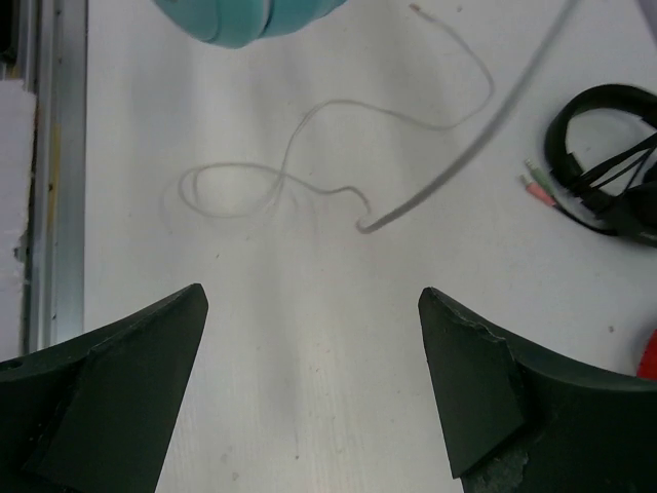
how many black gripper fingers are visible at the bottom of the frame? There are two black gripper fingers.
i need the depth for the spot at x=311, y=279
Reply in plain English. The distance between the lens and the spot at x=311, y=279 is 14.2 inches.
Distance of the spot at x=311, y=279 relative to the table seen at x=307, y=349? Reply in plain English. The estimated distance from the spot at x=311, y=279 to the table seen at x=307, y=349 is 2.4 inches.
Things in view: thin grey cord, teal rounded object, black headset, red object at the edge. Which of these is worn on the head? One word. Headset
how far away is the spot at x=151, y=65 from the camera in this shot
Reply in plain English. In this image, the depth of the spot at x=151, y=65 is roughly 15.6 inches.
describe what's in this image Two black gripper fingers point over a speckled white surface with a thin grey cord lying on it, a black headset at the right, part of a teal object at the top and a bit of something red at the right edge.
